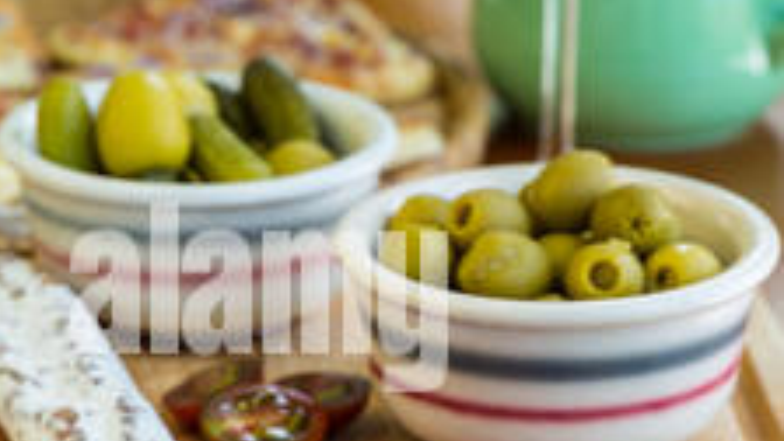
### Roughly how long would you say the small bowl of gherkins at pixel <194, 183> is (metres)?
It measures roughly 0.104m.

### What's the camera's distance to the small bowl of gherkins at pixel <194, 183> (metres)?
Its depth is about 0.961m.

### Given the pizza slice at pixel <253, 33> and the white ceramic bowl at pixel <201, 211>, return the one closer to the camera.
The white ceramic bowl, by the look of it.

